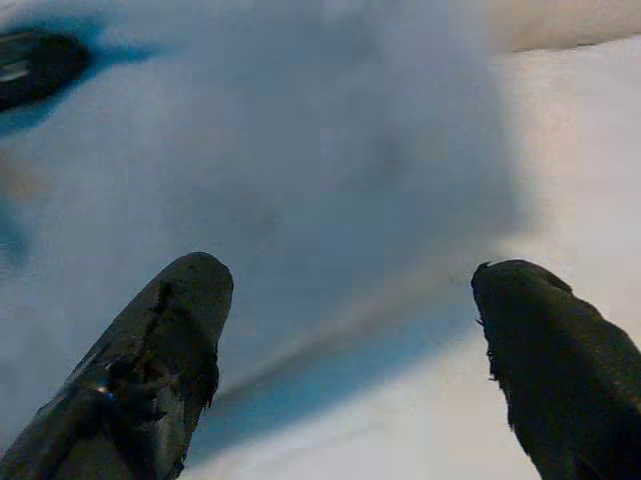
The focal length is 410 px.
[request] I want to know how far the spot at pixel column 548, row 325 is from the camera. (Unit: meters) Use a full sentence.
[reply] The distance from the camera to the spot at pixel column 548, row 325 is 0.073 m.
[request] I want to know how far the spot at pixel column 114, row 327 is from the camera. (Unit: meters) Use a full sentence.
[reply] The distance from the camera to the spot at pixel column 114, row 327 is 0.068 m.
[request] I want to know how far the spot at pixel column 512, row 351 is from the camera. (Unit: meters) Use a full sentence.
[reply] The distance from the camera to the spot at pixel column 512, row 351 is 0.083 m.
